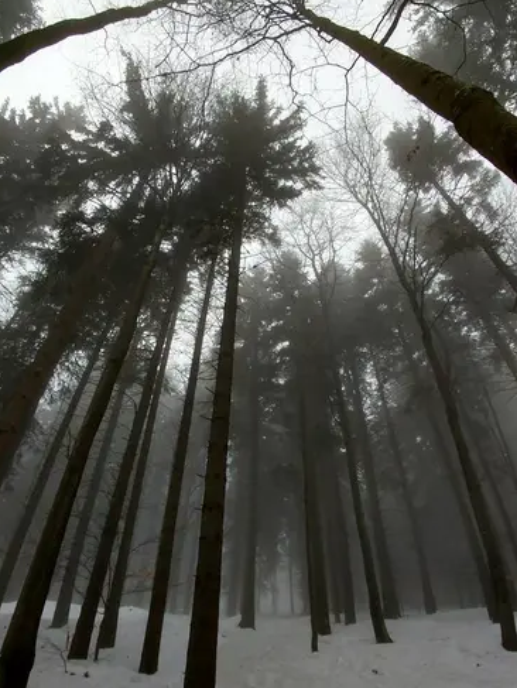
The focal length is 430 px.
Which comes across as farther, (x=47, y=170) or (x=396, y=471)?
(x=396, y=471)

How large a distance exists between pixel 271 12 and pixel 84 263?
754 cm

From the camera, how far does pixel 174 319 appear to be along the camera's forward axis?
1497cm

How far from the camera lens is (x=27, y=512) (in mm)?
13915

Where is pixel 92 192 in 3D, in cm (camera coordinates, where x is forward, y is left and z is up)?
(1222, 481, 438)

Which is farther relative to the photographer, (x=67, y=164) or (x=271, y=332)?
(x=271, y=332)

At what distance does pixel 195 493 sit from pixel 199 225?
34.5 meters

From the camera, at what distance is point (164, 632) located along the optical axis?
1300cm

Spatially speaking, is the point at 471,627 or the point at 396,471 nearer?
the point at 471,627

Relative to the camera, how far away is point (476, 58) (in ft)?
38.8

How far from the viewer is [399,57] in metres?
3.18

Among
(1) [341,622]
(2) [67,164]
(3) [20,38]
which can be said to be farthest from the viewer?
(1) [341,622]

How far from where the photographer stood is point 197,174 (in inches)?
443

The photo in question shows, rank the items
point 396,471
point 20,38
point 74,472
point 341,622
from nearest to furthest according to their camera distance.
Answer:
point 20,38 → point 74,472 → point 341,622 → point 396,471

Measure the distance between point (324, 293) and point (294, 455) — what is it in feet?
30.1

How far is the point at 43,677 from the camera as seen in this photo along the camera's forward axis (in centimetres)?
682

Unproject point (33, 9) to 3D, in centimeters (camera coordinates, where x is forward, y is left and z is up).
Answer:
(1299, 700, 1038)

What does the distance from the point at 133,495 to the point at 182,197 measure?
815cm

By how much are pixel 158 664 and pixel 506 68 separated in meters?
16.7

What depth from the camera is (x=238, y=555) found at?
91.6 ft

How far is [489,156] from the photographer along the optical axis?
2.13m

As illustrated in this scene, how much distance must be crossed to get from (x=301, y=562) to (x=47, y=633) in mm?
19645

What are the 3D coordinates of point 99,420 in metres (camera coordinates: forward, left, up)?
(7.41, 2.79, -1.33)
